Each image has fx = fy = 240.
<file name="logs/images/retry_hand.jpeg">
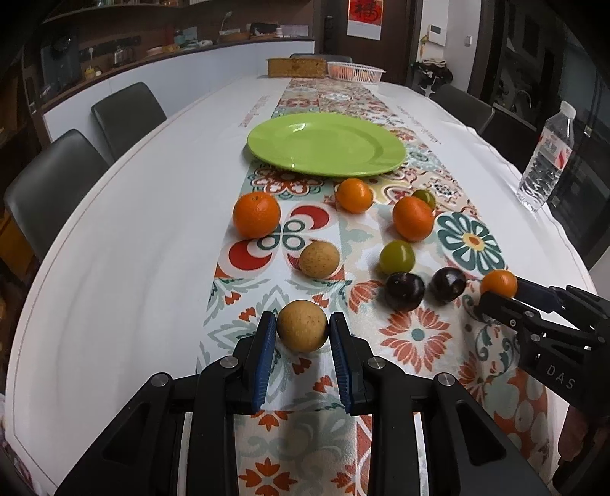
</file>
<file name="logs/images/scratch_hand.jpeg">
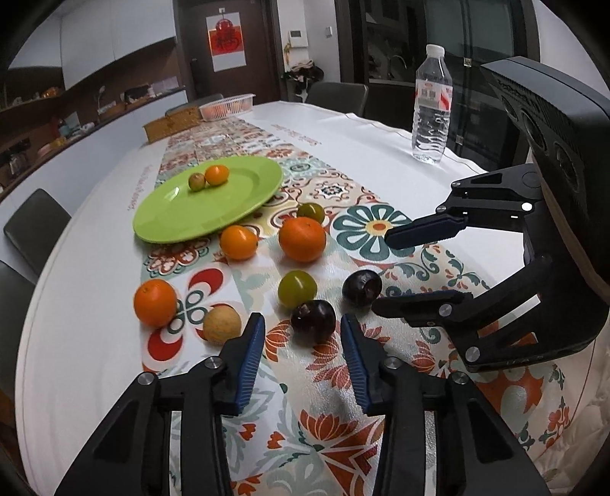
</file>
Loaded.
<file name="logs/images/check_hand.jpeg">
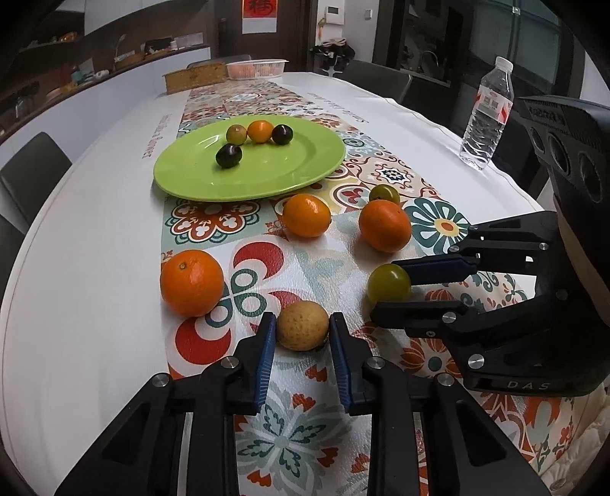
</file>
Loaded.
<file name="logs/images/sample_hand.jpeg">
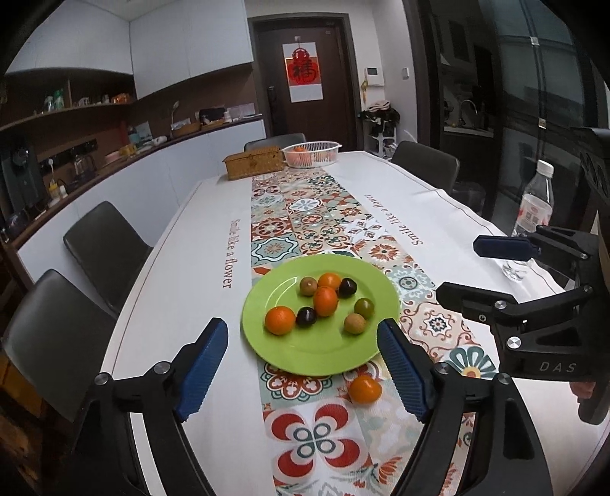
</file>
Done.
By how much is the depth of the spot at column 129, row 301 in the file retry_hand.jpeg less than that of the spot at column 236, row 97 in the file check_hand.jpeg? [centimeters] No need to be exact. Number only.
32
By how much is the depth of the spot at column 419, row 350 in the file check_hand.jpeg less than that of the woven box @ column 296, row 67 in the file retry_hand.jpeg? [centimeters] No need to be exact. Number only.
62
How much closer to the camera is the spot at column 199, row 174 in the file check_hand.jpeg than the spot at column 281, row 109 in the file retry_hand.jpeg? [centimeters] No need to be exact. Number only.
21
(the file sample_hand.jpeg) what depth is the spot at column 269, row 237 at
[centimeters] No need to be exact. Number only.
51
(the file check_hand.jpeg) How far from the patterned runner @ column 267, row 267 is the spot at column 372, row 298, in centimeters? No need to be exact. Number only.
7
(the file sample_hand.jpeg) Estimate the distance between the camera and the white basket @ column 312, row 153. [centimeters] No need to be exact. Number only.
87
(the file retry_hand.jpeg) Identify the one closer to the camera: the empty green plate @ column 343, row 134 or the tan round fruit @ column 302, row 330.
tan round fruit
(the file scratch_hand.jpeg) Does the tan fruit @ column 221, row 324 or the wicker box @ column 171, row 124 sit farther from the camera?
wicker box
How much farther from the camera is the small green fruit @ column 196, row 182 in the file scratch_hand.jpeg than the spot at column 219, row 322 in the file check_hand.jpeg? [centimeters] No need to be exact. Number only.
17
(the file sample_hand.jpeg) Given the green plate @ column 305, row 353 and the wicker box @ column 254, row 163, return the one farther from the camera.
wicker box
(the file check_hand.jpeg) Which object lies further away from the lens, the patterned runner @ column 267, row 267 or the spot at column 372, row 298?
patterned runner @ column 267, row 267
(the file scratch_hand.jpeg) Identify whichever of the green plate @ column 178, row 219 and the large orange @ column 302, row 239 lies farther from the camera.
green plate
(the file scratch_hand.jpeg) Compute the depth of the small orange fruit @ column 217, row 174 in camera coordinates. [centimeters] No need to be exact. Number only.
30
